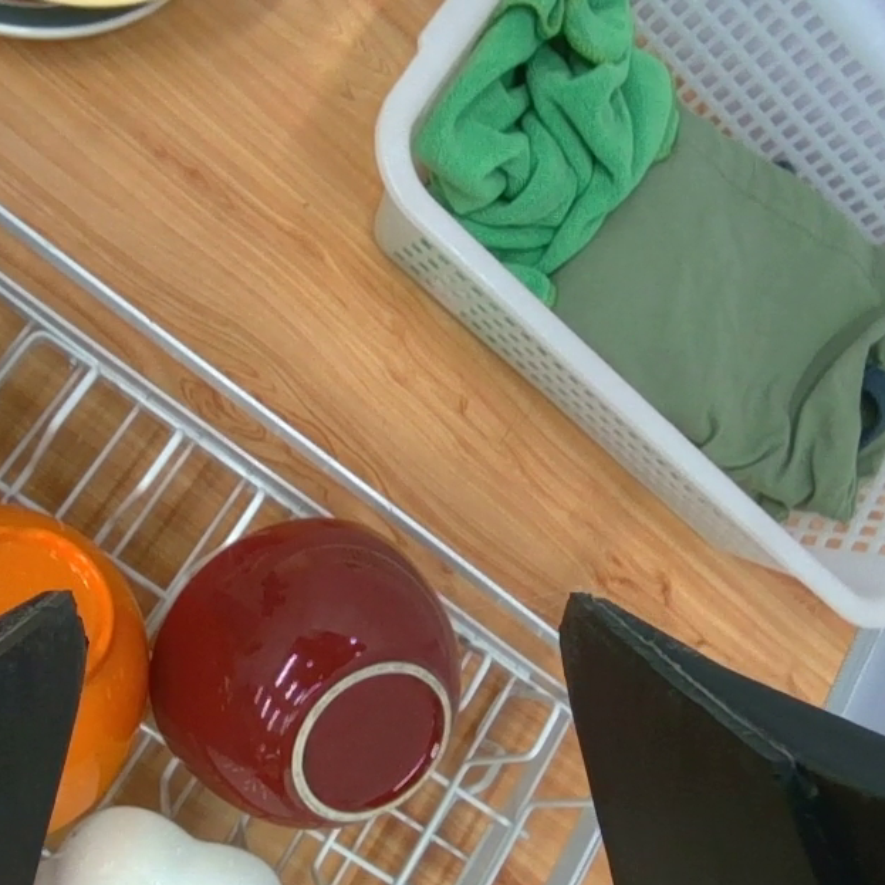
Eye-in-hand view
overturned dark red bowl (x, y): <304, 662>
